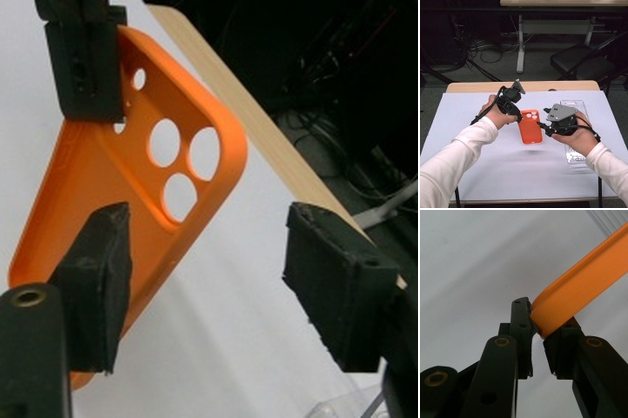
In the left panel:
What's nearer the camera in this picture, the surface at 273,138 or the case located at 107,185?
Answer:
The case located at 107,185 is nearer.
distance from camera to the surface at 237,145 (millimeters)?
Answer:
104 millimeters, roughly.
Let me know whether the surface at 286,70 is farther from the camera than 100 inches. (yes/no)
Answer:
no
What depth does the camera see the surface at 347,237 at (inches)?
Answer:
Maybe 3.3 inches.
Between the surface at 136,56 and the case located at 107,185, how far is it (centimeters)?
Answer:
roughly 5.2 centimeters
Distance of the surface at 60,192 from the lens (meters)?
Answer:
0.172 meters, roughly.
